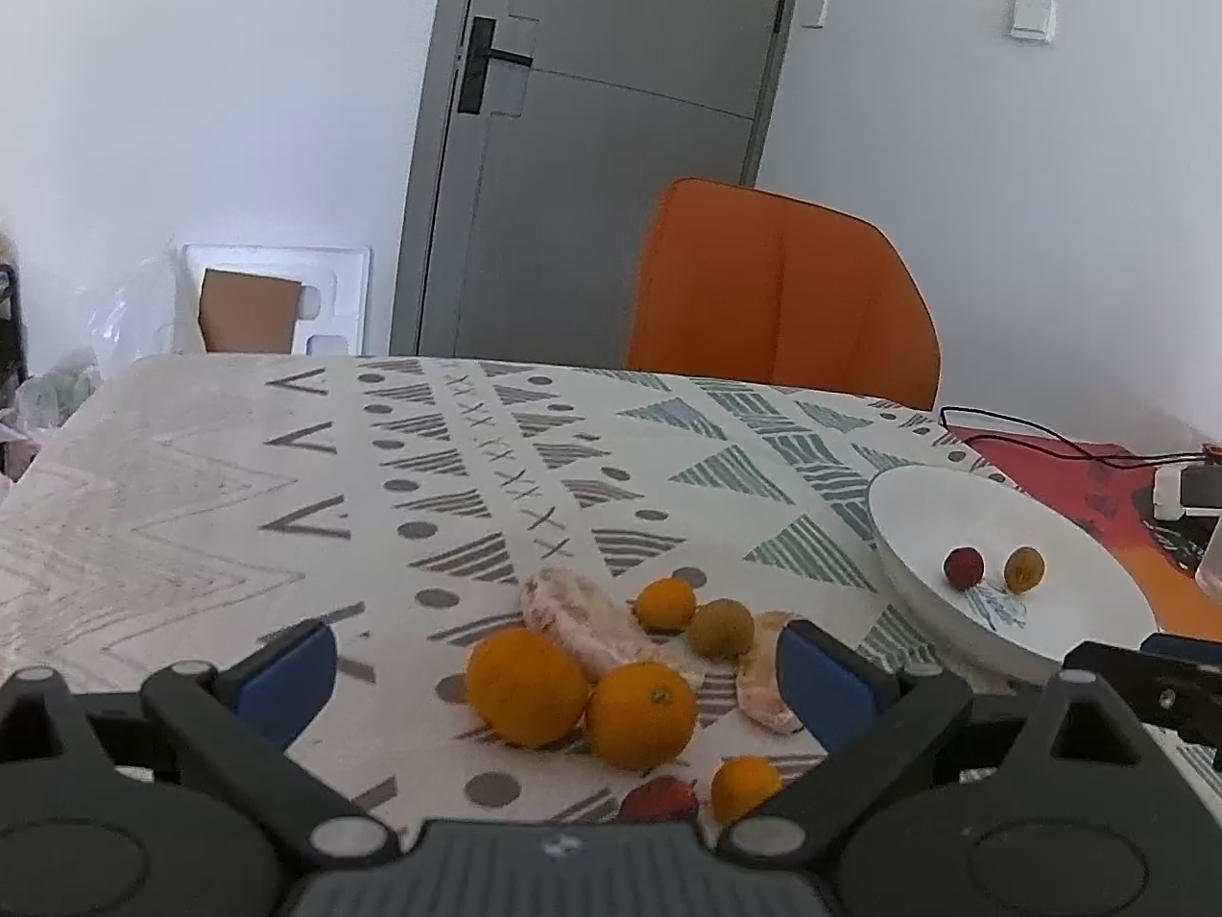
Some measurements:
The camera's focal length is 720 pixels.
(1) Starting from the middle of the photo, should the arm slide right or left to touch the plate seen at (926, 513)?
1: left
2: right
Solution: 2
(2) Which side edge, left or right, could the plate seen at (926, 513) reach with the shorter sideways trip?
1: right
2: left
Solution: 1
